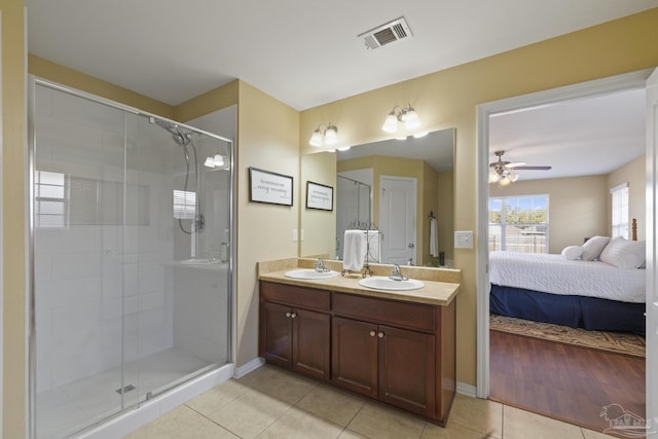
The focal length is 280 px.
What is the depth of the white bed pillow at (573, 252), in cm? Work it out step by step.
Edges: (561, 253), (582, 253)
True size ≈ 32.5 cm
Size in pixels = 582 - 561 = 21 px
Depth = focal length × true size / size in pixels = 280 × 32.5 / 21 = 433.3 cm
